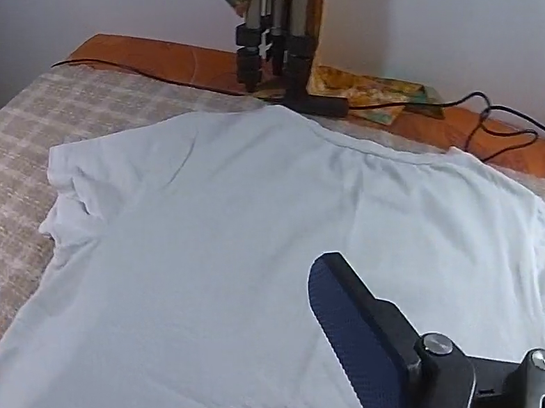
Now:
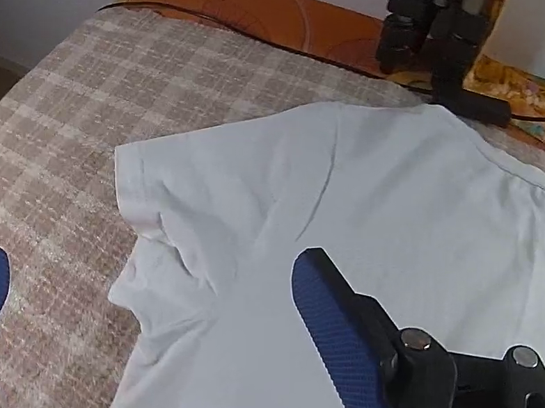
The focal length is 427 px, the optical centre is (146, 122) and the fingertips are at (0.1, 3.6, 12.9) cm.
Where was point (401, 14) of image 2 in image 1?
[248, 45]
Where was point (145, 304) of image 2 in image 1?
[59, 231]
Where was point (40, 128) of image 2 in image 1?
[4, 142]
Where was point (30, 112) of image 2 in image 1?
out of view
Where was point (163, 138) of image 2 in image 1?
[82, 141]
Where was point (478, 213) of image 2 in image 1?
[308, 173]
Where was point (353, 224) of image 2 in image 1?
[204, 182]
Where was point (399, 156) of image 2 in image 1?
[243, 140]
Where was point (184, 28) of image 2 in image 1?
[107, 75]
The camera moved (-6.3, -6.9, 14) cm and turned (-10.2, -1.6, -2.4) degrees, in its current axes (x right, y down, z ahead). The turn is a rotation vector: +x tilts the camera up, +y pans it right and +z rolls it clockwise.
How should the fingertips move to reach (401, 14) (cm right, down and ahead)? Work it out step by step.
Same point in image 1: (248, 45)
Lens distortion: too large to triangulate
Depth by eye ≈ 25.4 cm
Right of the camera ≈ 18.0 cm
Down from the camera ≈ -7.6 cm
From the fingertips = (right, down, depth) − fingertips = (18.0, -7.6, 25.4) − (0.1, 3.6, 12.9) = (17.9, -11.2, 12.5) cm
Between the fingers? no
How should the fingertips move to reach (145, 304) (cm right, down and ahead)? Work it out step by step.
Same point in image 1: (59, 231)
Lens distortion: noticeable, but triangulation still works here
With the camera's turn undone = (59, 231) rotated by (10.2, 1.6, 2.4) degrees = (71, 149)
Shift in y = 149 − 304 = -155 px
Pixels from centre = 149 − 122 = 27 px
Depth = (focal length × move down − pixels from centre × move ahead) / shift = (427 × (-6.9) − 27 × 14) / (-155) = (-2946.3 − 378) / (-155) = -3324.3 / (-155) = 21.4 cm
Right of the camera ≈ -0.1 cm
Down from the camera ≈ 9.8 cm
From the fingertips = (right, down, depth) − fingertips = (-0.1, 9.8, 21.4) − (0.1, 3.6, 12.9) = (-0.2, 6.2, 8.5) cm
Between the fingers? no
